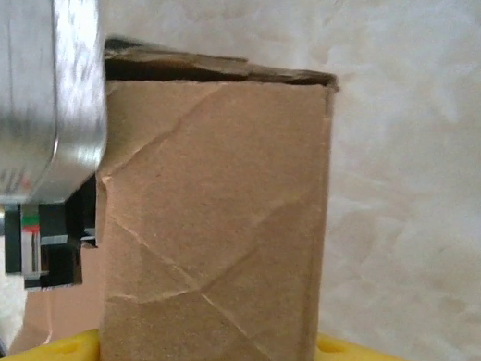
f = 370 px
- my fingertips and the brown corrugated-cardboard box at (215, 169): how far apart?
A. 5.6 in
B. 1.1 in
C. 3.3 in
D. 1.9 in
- D
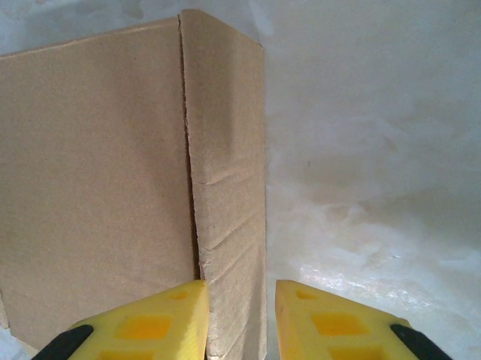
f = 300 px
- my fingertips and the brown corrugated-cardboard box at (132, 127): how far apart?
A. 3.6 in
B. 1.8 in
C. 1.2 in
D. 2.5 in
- D
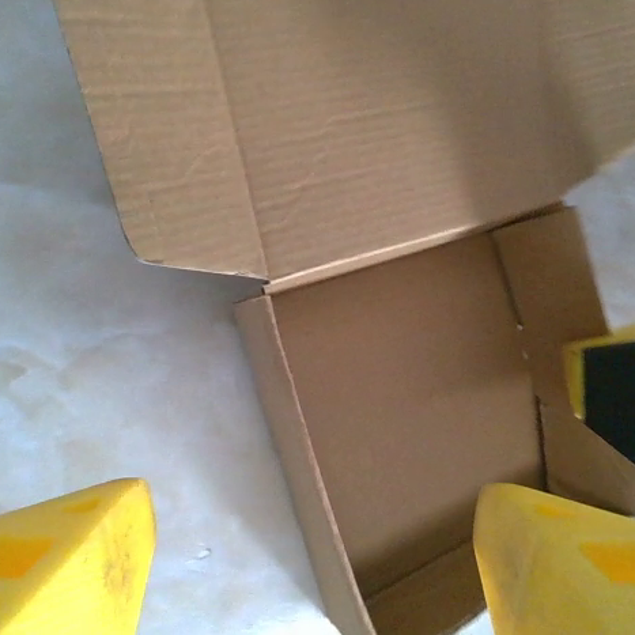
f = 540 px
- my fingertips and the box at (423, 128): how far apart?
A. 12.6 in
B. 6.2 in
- B
